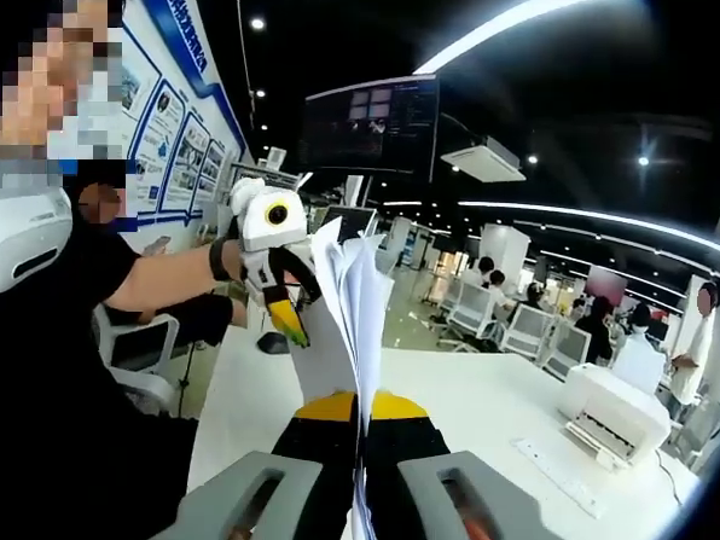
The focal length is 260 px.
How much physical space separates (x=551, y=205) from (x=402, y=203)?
3297mm

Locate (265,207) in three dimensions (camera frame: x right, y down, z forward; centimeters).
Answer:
(-10.0, -6.7, 25.2)

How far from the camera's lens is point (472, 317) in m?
2.79

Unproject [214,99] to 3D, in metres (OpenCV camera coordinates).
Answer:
(-1.786, -2.119, 2.230)

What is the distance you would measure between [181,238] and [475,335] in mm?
3910

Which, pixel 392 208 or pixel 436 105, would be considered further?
pixel 392 208

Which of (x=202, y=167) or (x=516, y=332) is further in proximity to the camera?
(x=202, y=167)

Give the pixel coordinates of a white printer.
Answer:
(613, 413)

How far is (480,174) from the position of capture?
3306 mm

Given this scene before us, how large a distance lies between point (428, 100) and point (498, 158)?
8.755 feet

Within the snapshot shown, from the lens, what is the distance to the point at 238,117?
11.336 ft

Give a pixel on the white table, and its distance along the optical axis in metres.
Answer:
[480, 406], 0.505 metres

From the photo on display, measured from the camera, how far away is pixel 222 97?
245.6cm

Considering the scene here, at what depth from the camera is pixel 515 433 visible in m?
0.40

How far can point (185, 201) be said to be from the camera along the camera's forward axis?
256.3 centimetres

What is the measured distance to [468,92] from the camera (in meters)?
2.04

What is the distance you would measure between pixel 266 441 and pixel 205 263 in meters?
0.27

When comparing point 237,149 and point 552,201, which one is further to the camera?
point 237,149

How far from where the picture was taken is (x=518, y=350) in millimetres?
2261
